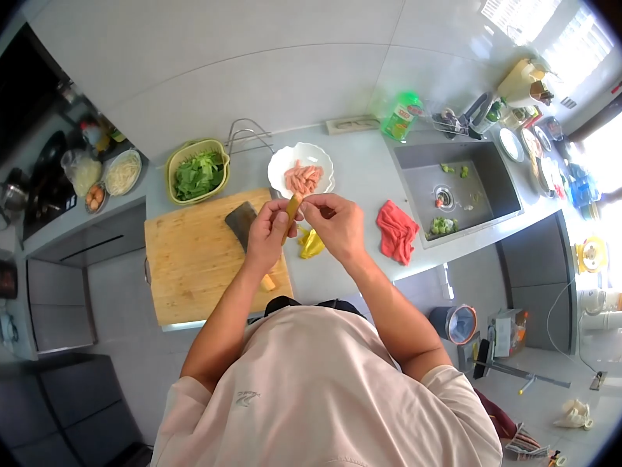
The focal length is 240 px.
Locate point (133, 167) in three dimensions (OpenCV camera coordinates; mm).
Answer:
(-661, -250, 687)

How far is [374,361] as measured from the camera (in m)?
0.33

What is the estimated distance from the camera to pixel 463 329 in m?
1.22

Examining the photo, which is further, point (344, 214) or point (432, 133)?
point (432, 133)

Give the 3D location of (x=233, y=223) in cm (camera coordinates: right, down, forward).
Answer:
(-22.6, -3.1, 67.4)

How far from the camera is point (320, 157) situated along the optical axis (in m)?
0.73

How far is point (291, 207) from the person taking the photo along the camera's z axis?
403 mm

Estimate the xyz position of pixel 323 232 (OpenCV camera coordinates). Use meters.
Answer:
(0.020, -0.001, 0.365)

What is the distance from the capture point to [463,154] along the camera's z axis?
1.00m

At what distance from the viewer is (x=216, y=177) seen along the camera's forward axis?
0.67 metres

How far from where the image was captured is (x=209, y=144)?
0.69m

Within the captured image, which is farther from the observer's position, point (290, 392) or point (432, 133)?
point (432, 133)

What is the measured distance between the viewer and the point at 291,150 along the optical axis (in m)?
0.73

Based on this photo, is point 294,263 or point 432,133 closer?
point 294,263

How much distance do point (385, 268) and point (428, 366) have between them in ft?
1.24

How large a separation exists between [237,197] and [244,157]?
0.468 feet

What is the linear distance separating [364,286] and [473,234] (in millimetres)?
636

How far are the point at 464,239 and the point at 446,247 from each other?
94 millimetres

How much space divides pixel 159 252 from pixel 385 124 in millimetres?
887

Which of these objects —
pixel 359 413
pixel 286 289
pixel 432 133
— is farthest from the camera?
pixel 432 133

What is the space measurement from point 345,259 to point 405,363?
235mm

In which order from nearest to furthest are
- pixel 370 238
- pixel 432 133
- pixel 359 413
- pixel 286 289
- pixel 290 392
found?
1. pixel 359 413
2. pixel 290 392
3. pixel 286 289
4. pixel 370 238
5. pixel 432 133

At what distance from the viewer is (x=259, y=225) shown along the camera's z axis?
40.1 cm
